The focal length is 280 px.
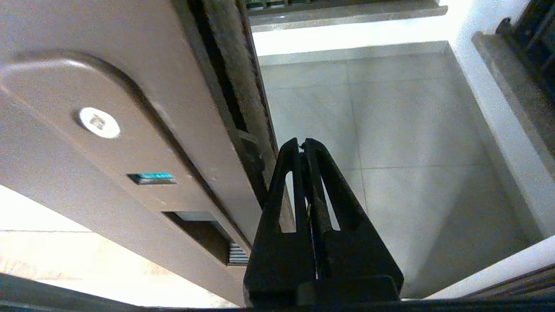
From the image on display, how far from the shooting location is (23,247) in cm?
132.2

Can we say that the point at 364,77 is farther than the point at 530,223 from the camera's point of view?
Yes

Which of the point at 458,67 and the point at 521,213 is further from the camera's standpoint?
the point at 458,67

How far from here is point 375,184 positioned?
1.320 m

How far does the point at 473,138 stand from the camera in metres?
1.346

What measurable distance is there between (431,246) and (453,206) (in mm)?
211

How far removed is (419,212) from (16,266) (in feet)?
6.080

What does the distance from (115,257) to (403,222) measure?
4.210 ft

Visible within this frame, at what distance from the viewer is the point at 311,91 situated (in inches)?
66.22

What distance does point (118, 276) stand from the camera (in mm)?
1180

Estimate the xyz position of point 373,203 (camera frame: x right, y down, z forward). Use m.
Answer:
(0.433, 0.208, 1.274)

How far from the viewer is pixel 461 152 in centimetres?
132.0

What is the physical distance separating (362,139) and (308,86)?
0.492 metres

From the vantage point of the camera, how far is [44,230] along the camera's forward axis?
4.450 feet

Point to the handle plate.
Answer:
(108, 130)

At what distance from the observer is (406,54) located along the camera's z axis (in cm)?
166.1

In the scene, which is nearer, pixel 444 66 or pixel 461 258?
pixel 461 258

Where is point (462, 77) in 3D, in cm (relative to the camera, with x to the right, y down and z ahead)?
(101.0, -44.2, 151.1)
